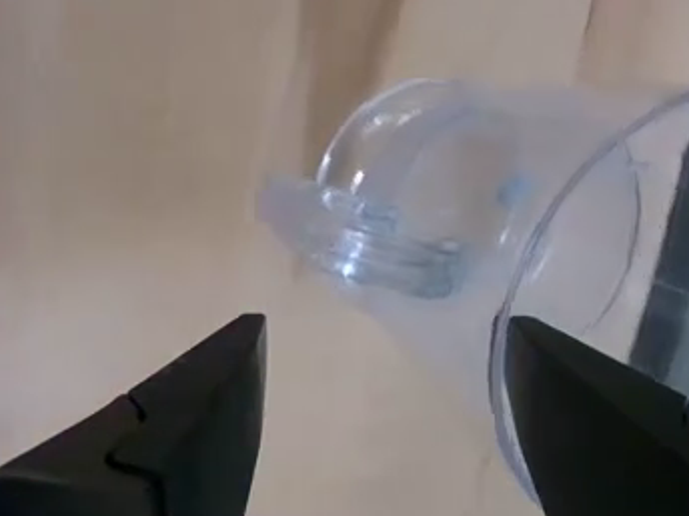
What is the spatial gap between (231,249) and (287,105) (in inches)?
1.44

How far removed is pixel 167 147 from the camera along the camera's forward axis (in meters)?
0.144

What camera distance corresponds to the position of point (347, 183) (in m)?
0.164

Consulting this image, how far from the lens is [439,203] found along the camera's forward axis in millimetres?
177

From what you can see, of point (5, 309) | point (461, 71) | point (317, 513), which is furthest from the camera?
point (317, 513)

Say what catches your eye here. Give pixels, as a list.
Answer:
- small clear glass cup (575, 251)

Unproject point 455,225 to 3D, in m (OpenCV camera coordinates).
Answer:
(0.031, -0.009, 0.180)

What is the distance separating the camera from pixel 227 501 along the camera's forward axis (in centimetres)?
8.2

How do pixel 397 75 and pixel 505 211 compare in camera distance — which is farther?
pixel 505 211

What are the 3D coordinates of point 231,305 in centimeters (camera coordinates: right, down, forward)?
(-2.8, 1.1, 15.9)

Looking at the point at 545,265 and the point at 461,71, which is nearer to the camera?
the point at 461,71

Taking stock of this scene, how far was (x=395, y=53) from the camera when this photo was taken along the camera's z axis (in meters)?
0.158

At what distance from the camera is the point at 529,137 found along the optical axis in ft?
0.598

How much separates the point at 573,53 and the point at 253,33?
0.294ft

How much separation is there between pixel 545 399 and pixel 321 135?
89 millimetres

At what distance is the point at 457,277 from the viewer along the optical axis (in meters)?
0.184

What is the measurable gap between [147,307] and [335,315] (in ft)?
0.157

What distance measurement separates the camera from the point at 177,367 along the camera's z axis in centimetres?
8.3
